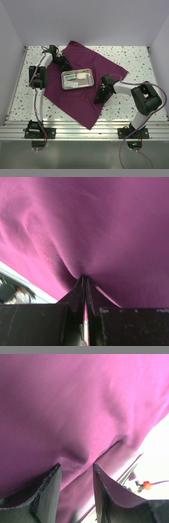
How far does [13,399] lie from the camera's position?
0.234 feet

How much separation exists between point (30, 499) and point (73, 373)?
0.07m

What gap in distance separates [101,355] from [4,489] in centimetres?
10.7

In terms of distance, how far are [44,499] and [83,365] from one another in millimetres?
80

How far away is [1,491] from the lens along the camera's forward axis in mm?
100

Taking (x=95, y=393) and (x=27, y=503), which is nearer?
(x=27, y=503)

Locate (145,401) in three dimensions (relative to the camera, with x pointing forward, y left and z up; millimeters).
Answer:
(213, -82, 51)

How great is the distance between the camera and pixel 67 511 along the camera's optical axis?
0.16m

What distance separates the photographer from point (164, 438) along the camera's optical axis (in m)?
0.78

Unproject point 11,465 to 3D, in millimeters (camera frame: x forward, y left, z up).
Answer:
(94, 43, -16)

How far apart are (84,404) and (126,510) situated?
0.08m

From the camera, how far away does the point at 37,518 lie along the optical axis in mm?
74

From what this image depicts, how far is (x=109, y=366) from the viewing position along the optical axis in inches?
4.52

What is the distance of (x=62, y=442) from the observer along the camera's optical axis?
11.8 centimetres

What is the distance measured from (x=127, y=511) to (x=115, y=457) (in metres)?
0.17

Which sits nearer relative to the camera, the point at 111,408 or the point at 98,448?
the point at 111,408

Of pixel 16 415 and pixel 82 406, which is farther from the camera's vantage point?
pixel 82 406

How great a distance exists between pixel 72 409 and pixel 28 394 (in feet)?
0.12

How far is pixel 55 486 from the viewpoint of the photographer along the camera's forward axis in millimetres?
120

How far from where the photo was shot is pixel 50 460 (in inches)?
4.79

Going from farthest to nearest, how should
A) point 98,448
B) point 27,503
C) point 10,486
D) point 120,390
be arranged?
1. point 98,448
2. point 120,390
3. point 10,486
4. point 27,503

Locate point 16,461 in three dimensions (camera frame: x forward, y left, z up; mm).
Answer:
(94, 41, -14)

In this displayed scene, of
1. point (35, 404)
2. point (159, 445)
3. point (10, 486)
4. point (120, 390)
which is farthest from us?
point (159, 445)
